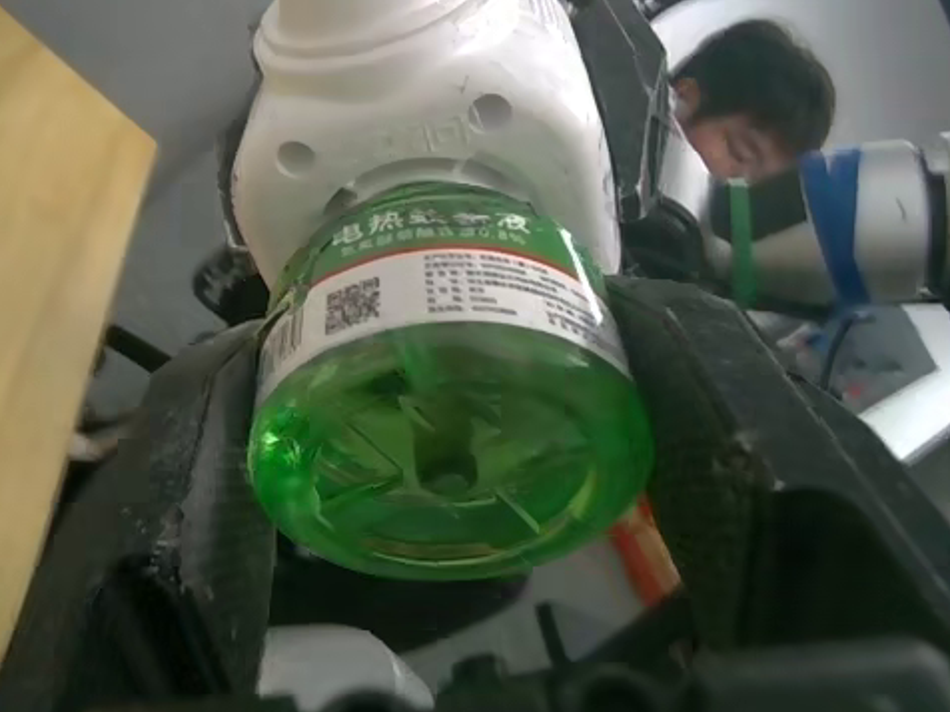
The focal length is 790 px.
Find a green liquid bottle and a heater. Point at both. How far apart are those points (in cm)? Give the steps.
Green liquid bottle: pixel (446, 399), depth ~ 8.0 cm
Heater: pixel (412, 80), depth ~ 9.7 cm
Difference in the image plane ~ 3.7 cm
Depth difference = 9.7 - 8.0 = 1.7 cm
Total distance = sqrt(difference in the image plane**2 + depth difference**2) = sqrt(3.7**2 + 1.7**2) = 4.1 cm
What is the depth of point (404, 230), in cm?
8.5
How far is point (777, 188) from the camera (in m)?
0.305
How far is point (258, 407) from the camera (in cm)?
8.0
